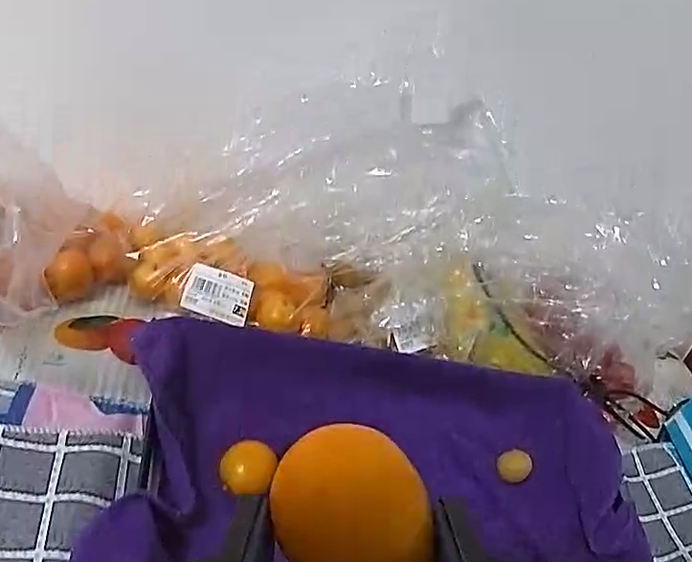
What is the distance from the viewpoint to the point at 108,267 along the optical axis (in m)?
0.457

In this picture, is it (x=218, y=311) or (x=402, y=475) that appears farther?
(x=218, y=311)

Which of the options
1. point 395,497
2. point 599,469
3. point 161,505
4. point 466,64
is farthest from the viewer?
point 466,64

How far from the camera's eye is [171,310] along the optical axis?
461mm

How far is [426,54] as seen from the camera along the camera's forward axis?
1.552 feet

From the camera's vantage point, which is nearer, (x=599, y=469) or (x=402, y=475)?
(x=402, y=475)

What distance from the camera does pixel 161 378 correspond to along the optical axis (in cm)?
34.4

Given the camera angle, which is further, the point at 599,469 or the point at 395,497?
the point at 599,469

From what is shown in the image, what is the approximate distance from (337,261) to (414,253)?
6.4cm

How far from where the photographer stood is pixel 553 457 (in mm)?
432

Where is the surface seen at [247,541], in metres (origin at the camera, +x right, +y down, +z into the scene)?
(-0.017, 0.043, 0.091)

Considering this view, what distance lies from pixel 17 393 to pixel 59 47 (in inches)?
11.03

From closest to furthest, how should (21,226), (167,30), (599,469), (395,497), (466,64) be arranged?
(395,497), (21,226), (599,469), (167,30), (466,64)

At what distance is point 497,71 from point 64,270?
15.57 inches

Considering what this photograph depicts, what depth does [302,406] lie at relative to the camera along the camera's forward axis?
1.333 ft

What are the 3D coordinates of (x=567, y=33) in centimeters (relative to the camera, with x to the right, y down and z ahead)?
(19.5, -22.9, 47.2)

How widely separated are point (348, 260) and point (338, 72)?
0.524 feet

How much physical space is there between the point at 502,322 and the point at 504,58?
232 mm

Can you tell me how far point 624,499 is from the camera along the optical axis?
0.370m

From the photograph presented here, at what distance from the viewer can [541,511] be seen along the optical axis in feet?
1.247

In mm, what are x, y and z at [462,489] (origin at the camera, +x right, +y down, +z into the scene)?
(80, 141, 380)

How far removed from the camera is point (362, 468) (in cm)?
10.7

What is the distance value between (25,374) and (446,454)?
30.2 cm
